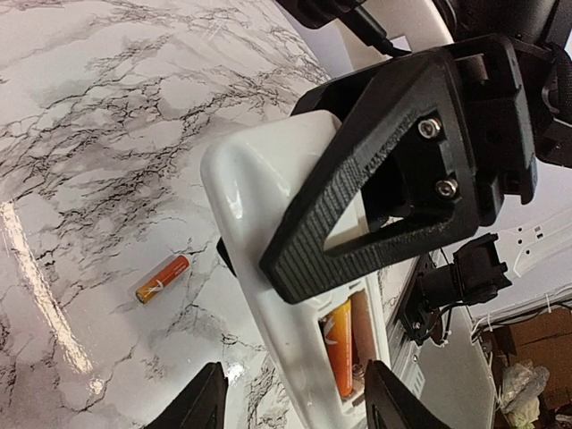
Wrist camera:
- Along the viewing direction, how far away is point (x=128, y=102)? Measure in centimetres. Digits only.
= 21.7
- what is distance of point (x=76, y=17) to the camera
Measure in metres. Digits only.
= 0.199
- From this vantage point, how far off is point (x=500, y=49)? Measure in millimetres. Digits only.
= 70
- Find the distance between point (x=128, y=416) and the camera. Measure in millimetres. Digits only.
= 133
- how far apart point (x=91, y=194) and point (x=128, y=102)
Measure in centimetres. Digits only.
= 9.5
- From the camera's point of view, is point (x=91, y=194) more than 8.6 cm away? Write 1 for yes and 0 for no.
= 1
